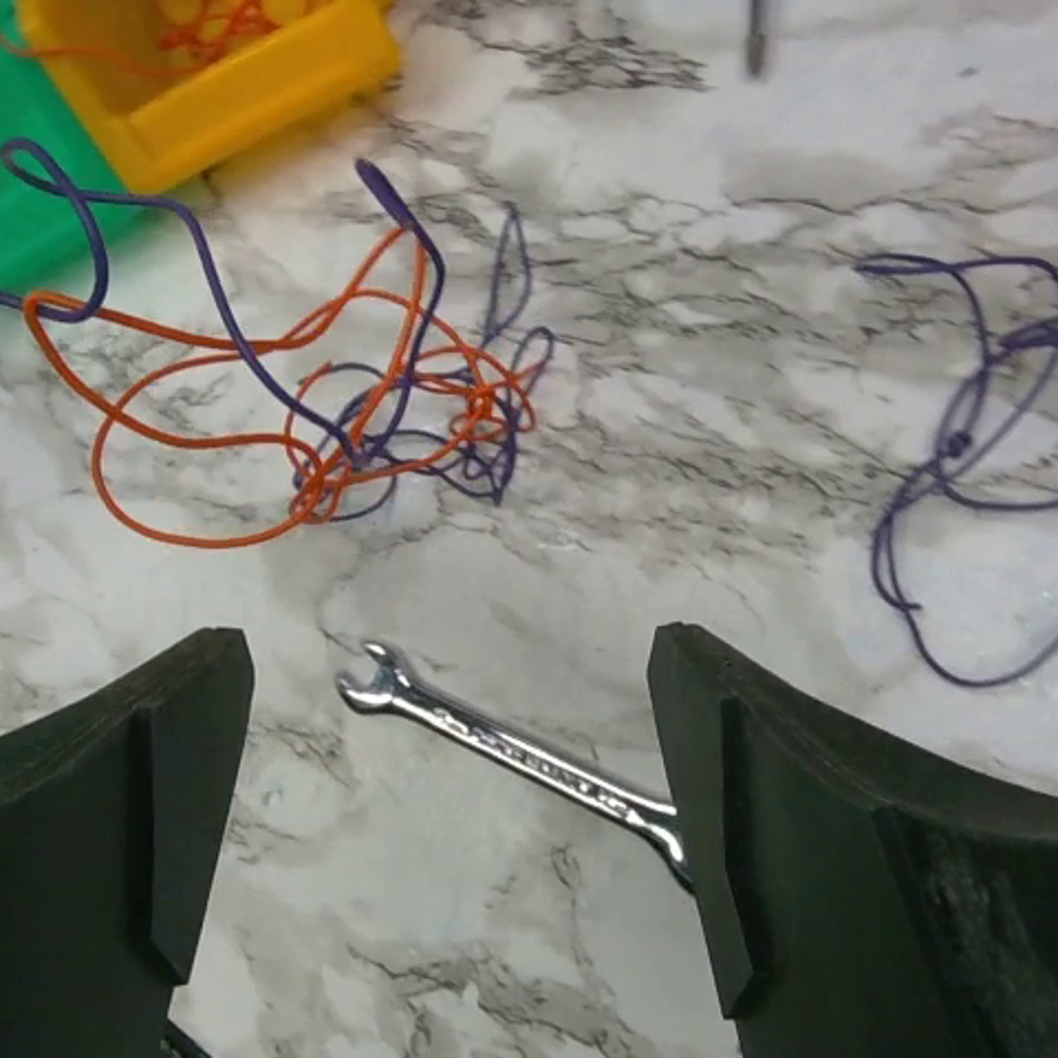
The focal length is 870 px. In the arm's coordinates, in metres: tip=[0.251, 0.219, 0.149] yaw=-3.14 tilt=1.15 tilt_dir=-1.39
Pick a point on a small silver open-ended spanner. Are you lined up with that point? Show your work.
Small silver open-ended spanner: pixel (395, 693)
Where the gripper would land if lowered vertically: (615, 692)
Offset right in the image ≈ -0.075 m
Offset up in the image ≈ 0.001 m
Image right, in the arm's axes = (cos(yaw), sin(yaw)) = (cos(-3.14), sin(-3.14)) = (-1.000, -0.002)
Image up, in the arm's axes = (-sin(yaw), cos(yaw)) = (0.002, -1.000)
Move = offset right * image right + offset up * image up = -0.075 * (-1.000, -0.002) + 0.001 * (0.002, -1.000) = (0.075, -0.001) m
Target = tip + move = (0.251, 0.219) + (0.075, -0.001) = (0.326, 0.218) m
Length of the move = sqrt(0.075^2 + (-0.001)^2) = 0.075 m
Lined up (within 0.02 m)? 0.075 >= 0.02, so no
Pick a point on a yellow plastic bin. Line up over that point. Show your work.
Yellow plastic bin: pixel (159, 131)
Where the gripper would land if lowered vertically: (615, 692)
Offset right in the image ≈ -0.155 m
Offset up in the image ≈ 0.211 m
Image right, in the arm's axes = (cos(yaw), sin(yaw)) = (cos(-3.14), sin(-3.14)) = (-1.000, -0.002)
Image up, in the arm's axes = (-sin(yaw), cos(yaw)) = (0.002, -1.000)
Move = offset right * image right + offset up * image up = -0.155 * (-1.000, -0.002) + 0.211 * (0.002, -1.000) = (0.155, -0.211) m
Target = tip + move = (0.251, 0.219) + (0.155, -0.211) = (0.406, 0.008) m
Length of the move = sqrt(0.155^2 + (-0.211)^2) = 0.262 m
Already lined up (within 0.02 m)? 0.262 >= 0.02, so no
